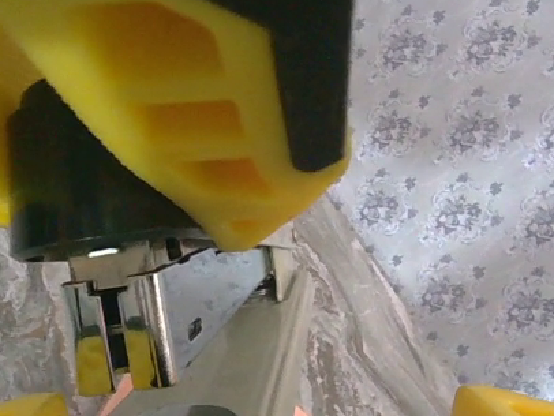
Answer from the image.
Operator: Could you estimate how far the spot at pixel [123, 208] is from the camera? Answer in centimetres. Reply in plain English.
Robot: From where the picture was taken, the spot at pixel [123, 208] is about 6.5 cm away.
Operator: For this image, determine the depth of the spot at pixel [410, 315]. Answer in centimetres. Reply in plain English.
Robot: The spot at pixel [410, 315] lies at roughly 57.0 cm from the camera.
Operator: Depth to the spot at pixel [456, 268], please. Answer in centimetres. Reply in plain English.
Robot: The spot at pixel [456, 268] lies at roughly 56.4 cm from the camera.
